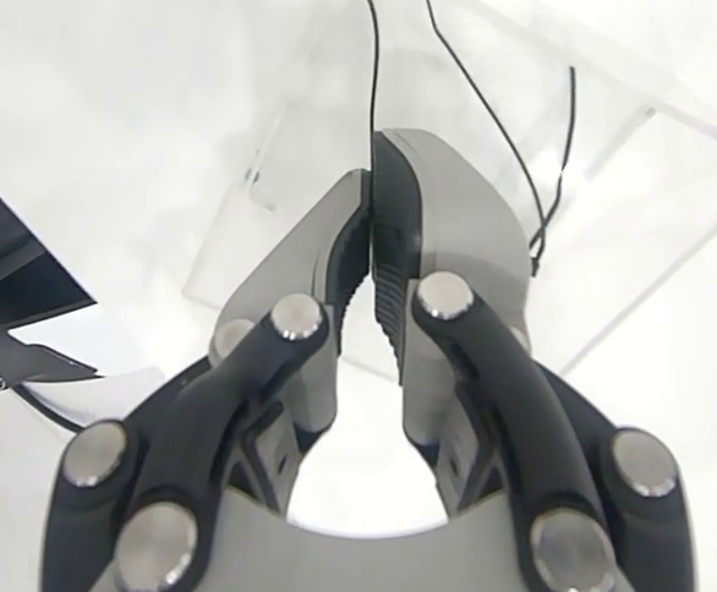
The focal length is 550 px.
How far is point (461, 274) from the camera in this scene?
9.0 cm

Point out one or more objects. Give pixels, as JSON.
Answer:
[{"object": "thin zip tie", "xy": [373, 51]}, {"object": "clear acrylic stand", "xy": [678, 171]}]

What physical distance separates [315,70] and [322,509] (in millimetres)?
205

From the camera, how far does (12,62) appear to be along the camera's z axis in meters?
0.142

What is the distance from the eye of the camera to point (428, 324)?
3.30 inches

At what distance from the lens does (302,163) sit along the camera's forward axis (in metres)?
0.155

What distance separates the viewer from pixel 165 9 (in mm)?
128

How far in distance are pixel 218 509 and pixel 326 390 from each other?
27mm

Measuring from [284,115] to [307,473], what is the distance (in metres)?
0.166

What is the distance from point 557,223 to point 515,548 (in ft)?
0.369

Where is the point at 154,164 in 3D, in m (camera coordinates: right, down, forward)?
(-0.061, -0.040, 0.160)

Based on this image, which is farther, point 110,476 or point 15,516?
point 15,516

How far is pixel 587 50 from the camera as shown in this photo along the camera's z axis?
0.124 metres

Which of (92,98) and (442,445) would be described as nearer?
(442,445)

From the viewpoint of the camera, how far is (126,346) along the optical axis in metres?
0.716

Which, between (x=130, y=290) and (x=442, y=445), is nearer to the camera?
(x=442, y=445)

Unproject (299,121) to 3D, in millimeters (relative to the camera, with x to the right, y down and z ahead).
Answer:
(-16, -49, 146)

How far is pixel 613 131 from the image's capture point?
138mm
